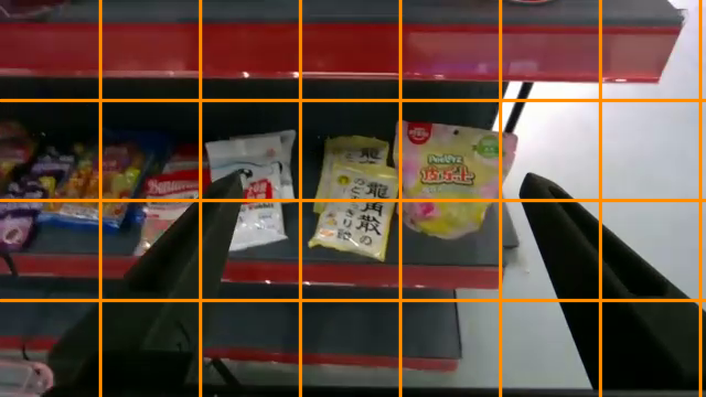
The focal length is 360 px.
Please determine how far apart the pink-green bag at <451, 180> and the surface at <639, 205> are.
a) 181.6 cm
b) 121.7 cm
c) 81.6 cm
b) 121.7 cm
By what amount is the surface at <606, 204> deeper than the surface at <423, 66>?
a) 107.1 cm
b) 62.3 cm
a) 107.1 cm
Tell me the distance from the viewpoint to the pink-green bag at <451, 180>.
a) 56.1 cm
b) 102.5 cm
a) 56.1 cm
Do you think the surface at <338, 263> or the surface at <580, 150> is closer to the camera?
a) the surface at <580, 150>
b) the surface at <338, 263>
b) the surface at <338, 263>
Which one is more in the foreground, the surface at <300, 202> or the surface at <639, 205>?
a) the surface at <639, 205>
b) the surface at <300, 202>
b) the surface at <300, 202>
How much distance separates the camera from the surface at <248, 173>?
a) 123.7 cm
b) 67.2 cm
b) 67.2 cm
